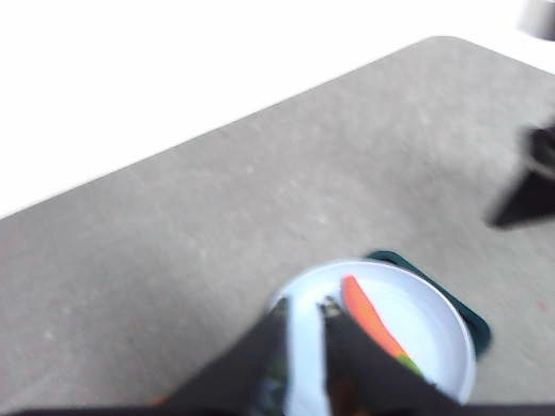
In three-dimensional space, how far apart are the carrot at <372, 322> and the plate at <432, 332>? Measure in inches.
2.5 in.
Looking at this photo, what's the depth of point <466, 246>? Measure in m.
0.573 m.
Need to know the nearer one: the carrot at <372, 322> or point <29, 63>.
The carrot at <372, 322>.
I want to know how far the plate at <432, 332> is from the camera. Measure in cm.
48.1 cm.
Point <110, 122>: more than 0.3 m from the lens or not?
Yes.
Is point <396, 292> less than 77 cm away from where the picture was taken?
Yes.
